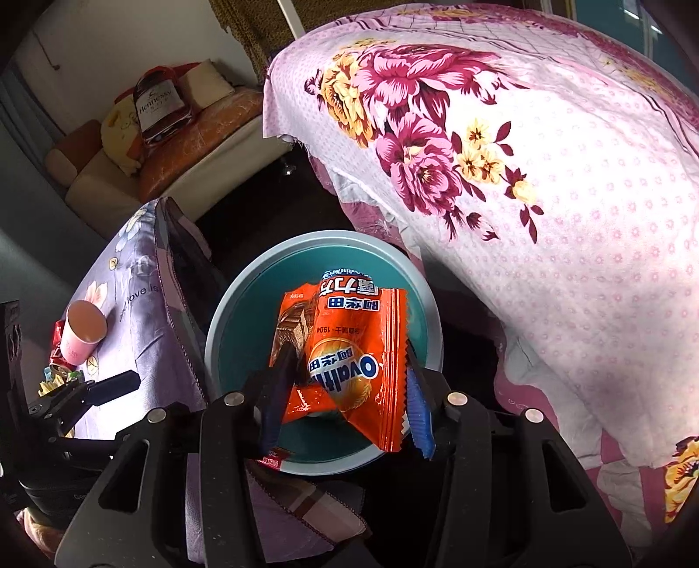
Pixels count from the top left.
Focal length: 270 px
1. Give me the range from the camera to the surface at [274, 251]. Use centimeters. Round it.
29 centimeters.
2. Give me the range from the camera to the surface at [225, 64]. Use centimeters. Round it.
103 centimeters.
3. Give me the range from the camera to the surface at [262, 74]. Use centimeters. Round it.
111 centimeters.
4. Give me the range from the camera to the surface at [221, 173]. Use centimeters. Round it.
91 centimeters.
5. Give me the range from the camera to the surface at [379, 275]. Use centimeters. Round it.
28 centimeters.
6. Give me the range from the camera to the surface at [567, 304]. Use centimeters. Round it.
15 centimeters.
